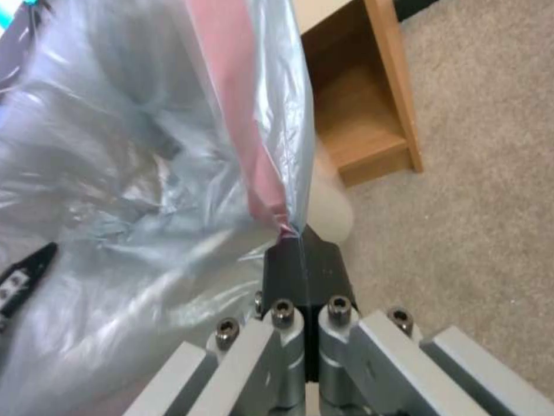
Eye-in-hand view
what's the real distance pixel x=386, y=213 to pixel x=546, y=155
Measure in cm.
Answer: approximately 22.9 centimeters
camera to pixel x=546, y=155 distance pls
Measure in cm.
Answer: approximately 41.1 centimeters
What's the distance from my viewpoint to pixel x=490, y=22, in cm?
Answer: approximately 54.3 centimeters
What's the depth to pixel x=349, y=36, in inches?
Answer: approximately 26.7 inches
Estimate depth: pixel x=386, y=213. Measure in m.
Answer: approximately 0.517 meters
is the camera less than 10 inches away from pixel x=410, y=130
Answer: no
